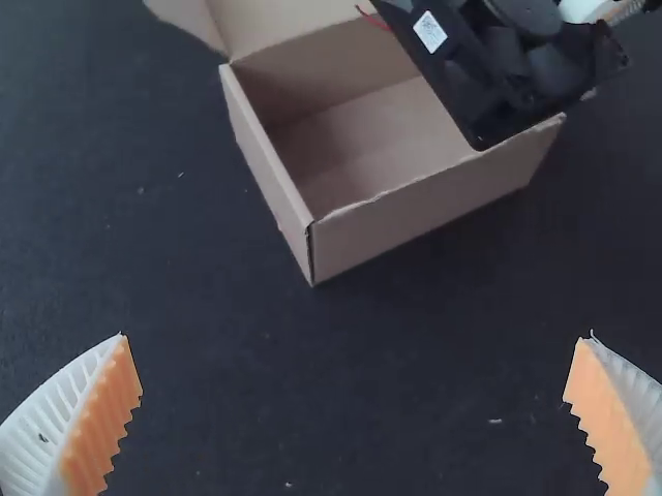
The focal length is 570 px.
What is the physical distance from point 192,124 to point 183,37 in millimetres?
104

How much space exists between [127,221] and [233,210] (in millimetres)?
79

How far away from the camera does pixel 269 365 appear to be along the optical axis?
343 millimetres

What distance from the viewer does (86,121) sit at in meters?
0.410

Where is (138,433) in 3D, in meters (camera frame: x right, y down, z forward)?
(-0.138, 0.111, 0.321)

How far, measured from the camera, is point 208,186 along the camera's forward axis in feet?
1.277

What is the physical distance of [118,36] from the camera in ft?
1.474

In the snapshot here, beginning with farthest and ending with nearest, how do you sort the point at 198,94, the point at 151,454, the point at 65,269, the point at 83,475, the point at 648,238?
the point at 198,94
the point at 648,238
the point at 65,269
the point at 151,454
the point at 83,475

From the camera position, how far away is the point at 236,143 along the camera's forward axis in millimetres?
405

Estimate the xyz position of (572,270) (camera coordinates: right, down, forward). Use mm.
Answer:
(152, 8, 377)

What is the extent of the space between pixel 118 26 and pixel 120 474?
0.394 m

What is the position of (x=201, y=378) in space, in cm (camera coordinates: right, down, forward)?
(-9.7, 7.5, 33.8)

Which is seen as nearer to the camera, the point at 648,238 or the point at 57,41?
the point at 648,238

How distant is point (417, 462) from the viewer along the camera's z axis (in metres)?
0.324

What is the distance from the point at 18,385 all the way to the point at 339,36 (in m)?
0.328

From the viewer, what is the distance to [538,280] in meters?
0.373

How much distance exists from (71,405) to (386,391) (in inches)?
10.28

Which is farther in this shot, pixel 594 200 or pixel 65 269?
pixel 594 200

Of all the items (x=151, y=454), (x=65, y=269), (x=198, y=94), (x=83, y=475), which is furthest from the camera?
(x=198, y=94)

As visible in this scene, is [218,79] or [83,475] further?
[218,79]

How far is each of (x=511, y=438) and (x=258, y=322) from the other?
176 millimetres

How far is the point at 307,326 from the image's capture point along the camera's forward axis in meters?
0.354

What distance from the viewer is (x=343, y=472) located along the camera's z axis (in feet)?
1.050
